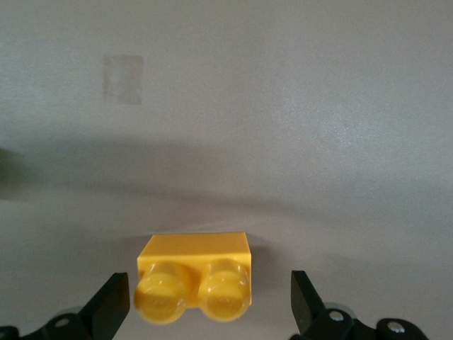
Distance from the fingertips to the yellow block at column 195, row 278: 2.0 cm.
